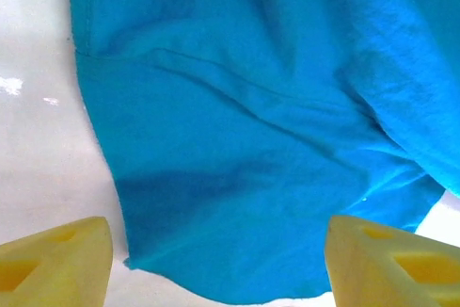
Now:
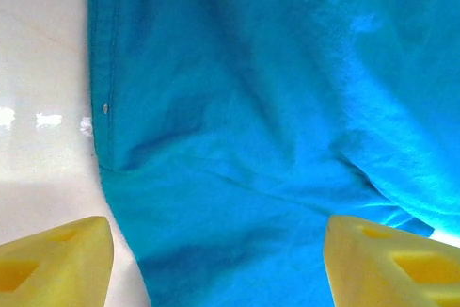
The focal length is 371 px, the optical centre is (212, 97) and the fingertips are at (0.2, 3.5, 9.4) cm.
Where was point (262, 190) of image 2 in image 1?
[257, 111]
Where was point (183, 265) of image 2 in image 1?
[164, 188]
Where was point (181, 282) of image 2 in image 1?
[160, 206]
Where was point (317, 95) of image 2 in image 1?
[324, 1]
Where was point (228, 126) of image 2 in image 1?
[221, 18]
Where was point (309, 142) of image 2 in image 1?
[311, 53]
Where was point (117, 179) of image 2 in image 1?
[94, 69]
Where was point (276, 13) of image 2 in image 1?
out of view
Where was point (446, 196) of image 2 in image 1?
out of view
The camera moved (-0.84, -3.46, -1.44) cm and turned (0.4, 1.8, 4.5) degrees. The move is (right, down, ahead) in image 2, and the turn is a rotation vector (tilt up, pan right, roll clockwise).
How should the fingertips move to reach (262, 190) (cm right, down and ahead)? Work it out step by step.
Match in image 1: (257, 111)
Lens distortion: small
With the camera's turn undone = (257, 111) rotated by (-0.4, -1.8, -4.5) degrees = (246, 110)
Disparity in y = 110 - 190 = -80 px
Pixels from centre = 110 - 97 = 13 px
Depth = (focal length · move down - pixels from centre · move ahead) / disparity = (371 · (-3.46) - 13 · (-1.44)) / (-80) = (-1283.66 - (-18.72)) / (-80) = -1264.94 / (-80) = 15.8 cm
Right of the camera = (x - centre x) · depth / focal length = (262 - 212) · 15.8 / 371 = 2.1 cm
Down from the camera = (y - centre y) · depth / focal length = (190 - 97) · 15.8 / 371 = 4.0 cm
From the fingertips = (right, down, depth) - fingertips = (2.1, 4.0, 15.8) - (0.2, 3.5, 9.4) = (1.9, 0.5, 6.4) cm
Between the fingers? no
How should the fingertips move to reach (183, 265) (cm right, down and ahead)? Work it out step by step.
Match in image 1: (164, 188)
Lens distortion: small
With the camera's turn undone = (164, 188) rotated by (-0.4, -1.8, -4.5) degrees = (159, 195)
Disparity in y = 195 - 265 = -70 px
Pixels from centre = 195 - 97 = 98 px
Depth = (focal length · move down - pixels from centre · move ahead) / disparity = (371 · (-3.46) - 98 · (-1.44)) / (-70) = (-1283.66 - (-141.12)) / (-70) = -1142.54 / (-70) = 16.3 cm
Right of the camera = (x - centre x) · depth / focal length = (183 - 212) · 16.3 / 371 = -1.3 cm
Down from the camera = (y - centre y) · depth / focal length = (265 - 97) · 16.3 / 371 = 7.4 cm
From the fingertips = (right, down, depth) - fingertips = (-1.3, 7.4, 16.3) - (0.2, 3.5, 9.4) = (-1.5, 3.9, 6.9) cm
Between the fingers? no
